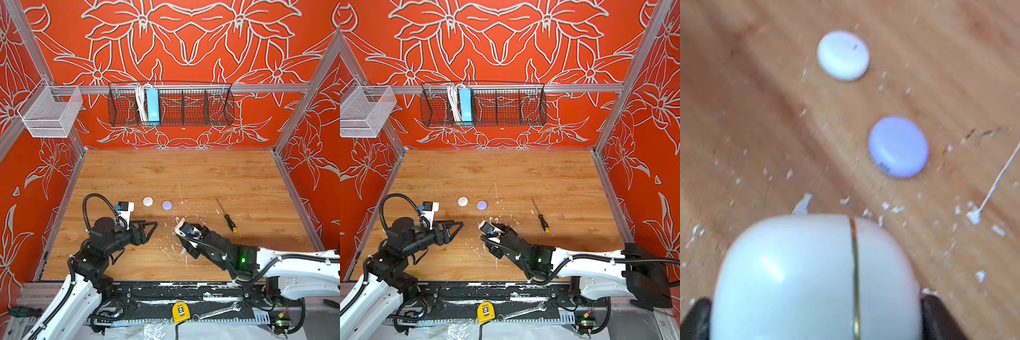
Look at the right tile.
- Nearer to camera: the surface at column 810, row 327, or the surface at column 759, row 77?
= surface at column 810, row 327
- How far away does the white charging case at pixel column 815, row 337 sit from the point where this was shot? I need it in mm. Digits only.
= 82
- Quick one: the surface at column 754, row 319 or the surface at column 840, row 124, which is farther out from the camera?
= surface at column 840, row 124
